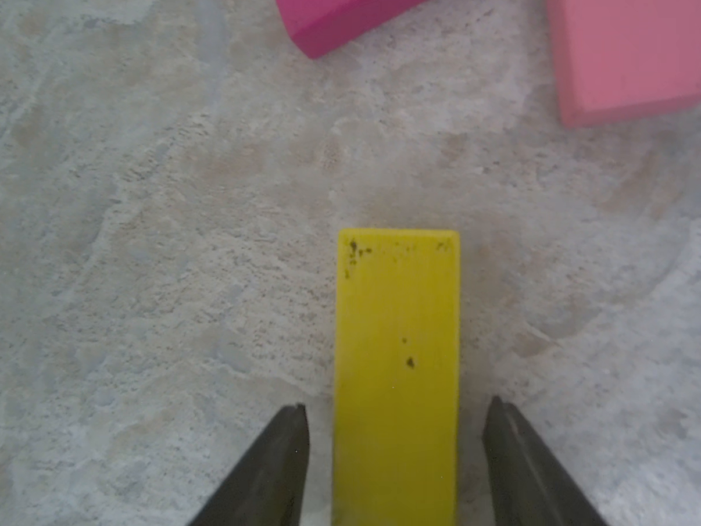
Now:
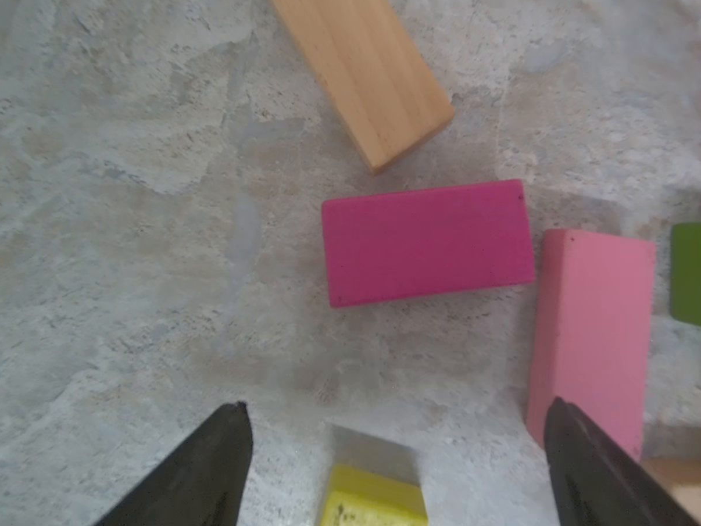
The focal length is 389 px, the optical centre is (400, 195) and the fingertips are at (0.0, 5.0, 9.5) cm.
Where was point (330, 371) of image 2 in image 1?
[327, 136]
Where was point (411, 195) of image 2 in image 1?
out of view
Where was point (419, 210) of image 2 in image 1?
out of view
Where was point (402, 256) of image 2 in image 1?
out of view
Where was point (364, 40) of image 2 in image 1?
out of view
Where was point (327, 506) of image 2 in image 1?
[341, 248]
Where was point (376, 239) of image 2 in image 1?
out of view
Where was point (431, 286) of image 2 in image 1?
out of view
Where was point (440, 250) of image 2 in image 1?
out of view
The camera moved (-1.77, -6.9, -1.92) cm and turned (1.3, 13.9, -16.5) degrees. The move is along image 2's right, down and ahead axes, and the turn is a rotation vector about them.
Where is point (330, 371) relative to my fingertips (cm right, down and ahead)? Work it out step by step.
Match in image 1: (327, 136)
Lens distortion: small
With the camera's turn undone = (327, 136) rotated by (-1.3, -13.9, 16.5) degrees = (245, 107)
Parallax in y = 107 - 371 = -264 px
Pixels from centre = 107 - 195 = -88 px
Depth = (focal length × move down - pixels from centre × move ahead) / parallax = (389 × (-6.9) - (-88) × (-1.92)) / (-264) = (-2684.1 - 168.96) / (-264) = -2853.06 / (-264) = 10.8 cm
Right of the camera ≈ -1.9 cm
Down from the camera ≈ 4.6 cm
From the fingertips = (right, down, depth) - fingertips = (-1.9, 4.6, 10.8) - (0.0, 5.0, 9.5) = (-1.9, -0.4, 1.3) cm
Would the fingertips close on that exact spot? maybe
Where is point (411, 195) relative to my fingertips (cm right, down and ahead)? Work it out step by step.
Match in image 1: out of view, so can't triangulate
Depth by eye ≈ 10.7 cm
Right of the camera = (x - centre x) × depth / focal length = (411 - 400) × 10.7 / 389 = 0.3 cm
Down from the camera = (y - centre y) × depth / focal length = (195 - 195) × 10.7 / 389 = 0.0 cm
From the fingertips = (right, down, depth) - fingertips = (0.3, 0.0, 10.7) - (0.0, 5.0, 9.5) = (0.3, -5.0, 1.2) cm
Would the fingertips close on that exact spot? no
